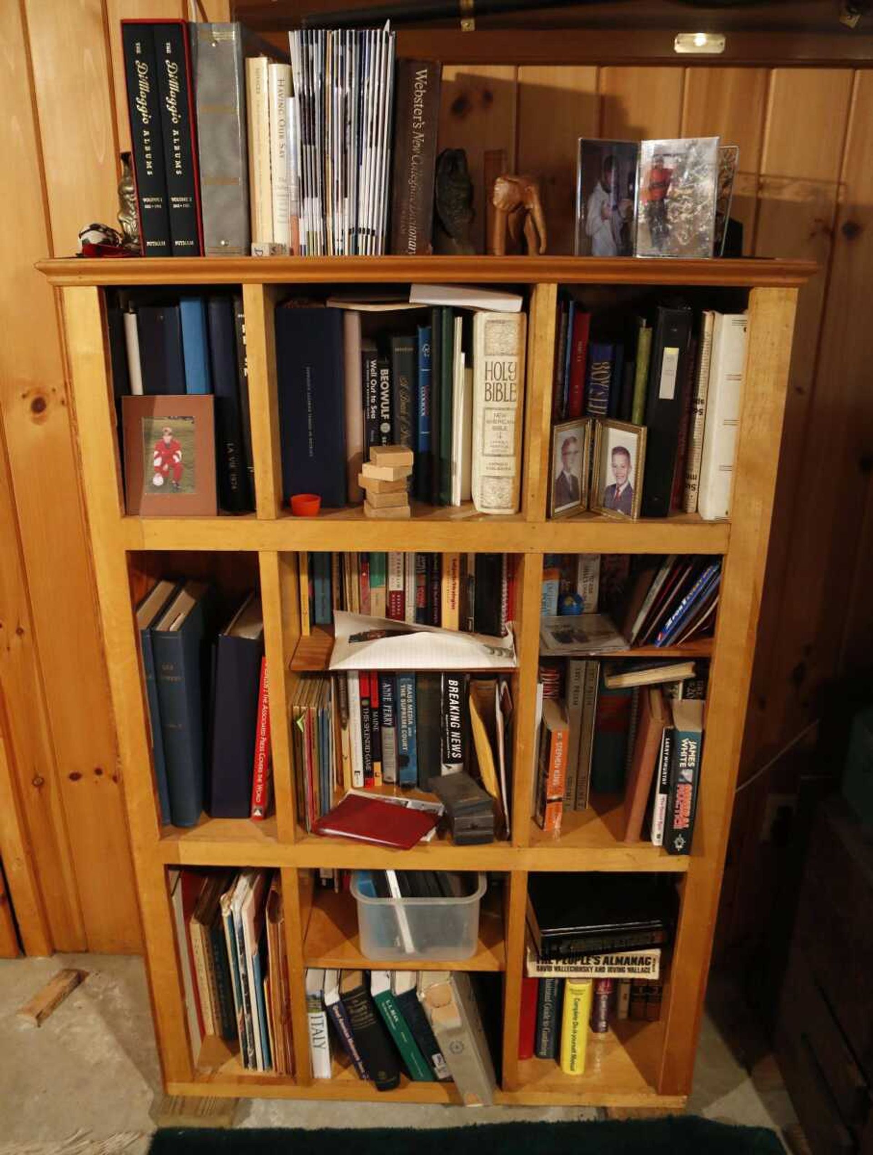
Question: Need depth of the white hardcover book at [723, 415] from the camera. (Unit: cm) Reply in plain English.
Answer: The white hardcover book at [723, 415] lies at roughly 148 cm from the camera.

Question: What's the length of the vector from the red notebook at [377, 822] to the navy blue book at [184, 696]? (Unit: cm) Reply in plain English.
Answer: The navy blue book at [184, 696] lies at a distance from the red notebook at [377, 822] of about 31 cm.

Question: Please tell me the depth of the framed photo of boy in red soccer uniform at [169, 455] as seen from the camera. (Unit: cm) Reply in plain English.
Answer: Seen from the camera, the framed photo of boy in red soccer uniform at [169, 455] lies at a depth of 151 cm.

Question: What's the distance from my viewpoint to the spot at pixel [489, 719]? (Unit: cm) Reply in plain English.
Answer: The z-distance from the camera to the spot at pixel [489, 719] is 167 cm.

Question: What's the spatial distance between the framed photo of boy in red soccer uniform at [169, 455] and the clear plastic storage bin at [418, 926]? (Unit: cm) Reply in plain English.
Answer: Measured in 3D, the distance from the framed photo of boy in red soccer uniform at [169, 455] to the clear plastic storage bin at [418, 926] is 75 cm.

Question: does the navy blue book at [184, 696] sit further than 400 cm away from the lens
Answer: no

